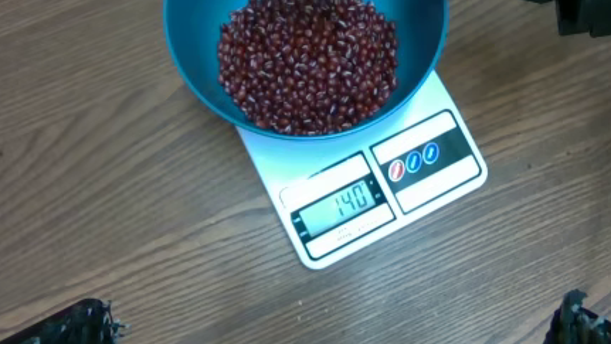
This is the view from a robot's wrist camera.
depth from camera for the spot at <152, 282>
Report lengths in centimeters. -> The camera is 34.4 cm from the spot at <152, 282>.
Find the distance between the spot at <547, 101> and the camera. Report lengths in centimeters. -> About 35.7 cm from the camera.
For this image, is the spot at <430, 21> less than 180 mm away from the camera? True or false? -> False
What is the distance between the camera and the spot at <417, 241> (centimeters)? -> Roughly 34.0 cm.
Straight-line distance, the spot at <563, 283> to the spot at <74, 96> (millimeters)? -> approx 404 mm
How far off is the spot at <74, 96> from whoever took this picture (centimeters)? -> That's 37.8 cm.
